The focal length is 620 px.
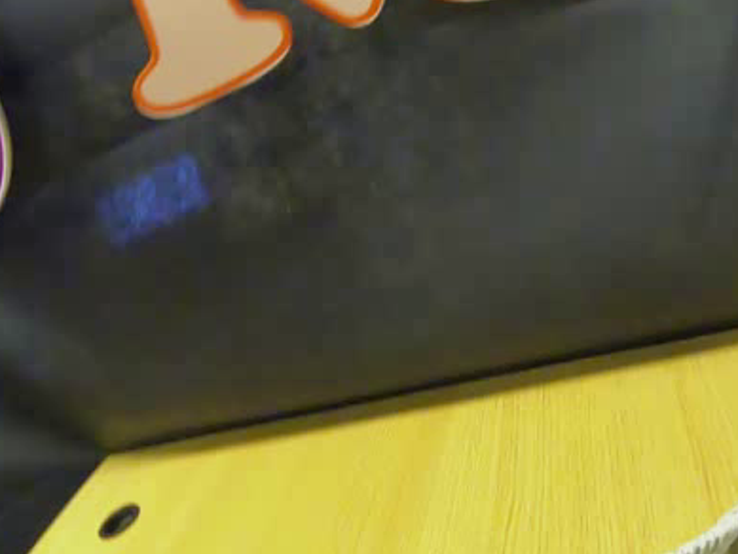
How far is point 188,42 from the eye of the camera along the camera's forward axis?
45.8cm

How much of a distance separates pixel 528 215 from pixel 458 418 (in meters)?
0.229

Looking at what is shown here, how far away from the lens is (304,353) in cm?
58.3

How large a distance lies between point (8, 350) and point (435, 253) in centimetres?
53.3

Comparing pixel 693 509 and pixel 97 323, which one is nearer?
pixel 693 509

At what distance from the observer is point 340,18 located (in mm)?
428

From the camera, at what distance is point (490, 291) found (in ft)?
1.685

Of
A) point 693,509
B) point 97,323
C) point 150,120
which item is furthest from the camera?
point 97,323

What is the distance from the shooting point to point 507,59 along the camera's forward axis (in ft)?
1.396

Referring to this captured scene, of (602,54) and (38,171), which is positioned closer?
(602,54)

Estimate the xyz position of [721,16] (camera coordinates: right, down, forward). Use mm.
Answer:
(238, -242, 365)

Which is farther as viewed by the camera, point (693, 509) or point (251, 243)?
point (251, 243)

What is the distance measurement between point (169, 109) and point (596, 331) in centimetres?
44.0

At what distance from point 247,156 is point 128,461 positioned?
0.503 meters

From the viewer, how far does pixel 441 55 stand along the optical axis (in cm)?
43.6

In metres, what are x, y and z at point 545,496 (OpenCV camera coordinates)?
(0.130, 0.186, 0.413)

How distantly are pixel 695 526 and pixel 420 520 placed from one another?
21.5cm

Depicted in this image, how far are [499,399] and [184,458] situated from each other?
0.395 m

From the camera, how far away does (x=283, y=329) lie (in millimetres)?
575

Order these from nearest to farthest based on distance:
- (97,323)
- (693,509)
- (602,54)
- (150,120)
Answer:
(693,509) → (602,54) → (150,120) → (97,323)

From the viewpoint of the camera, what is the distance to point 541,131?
447 millimetres

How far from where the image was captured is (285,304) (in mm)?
561

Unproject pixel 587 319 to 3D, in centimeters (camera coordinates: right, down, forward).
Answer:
(19.1, 4.0, 50.9)
